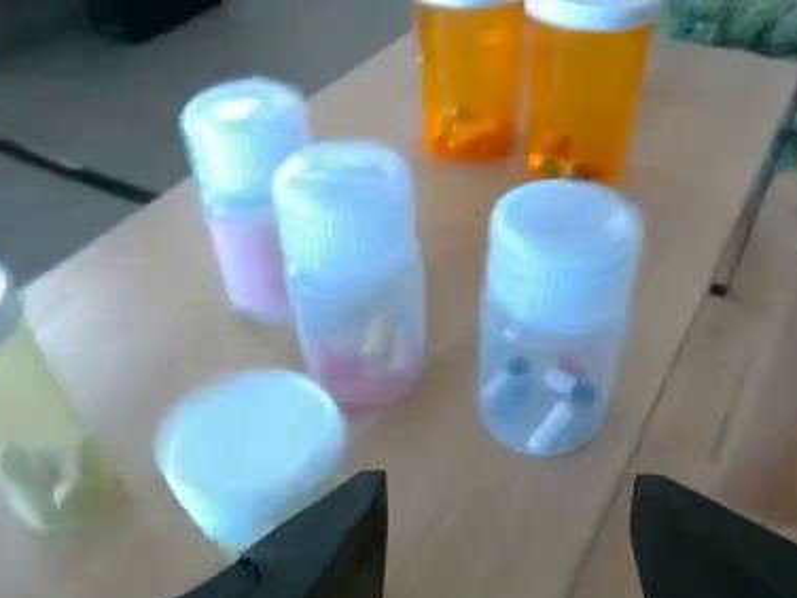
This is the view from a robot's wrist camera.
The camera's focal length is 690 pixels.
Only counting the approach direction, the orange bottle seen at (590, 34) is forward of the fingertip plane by 14.6 cm.
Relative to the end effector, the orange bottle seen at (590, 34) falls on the right.
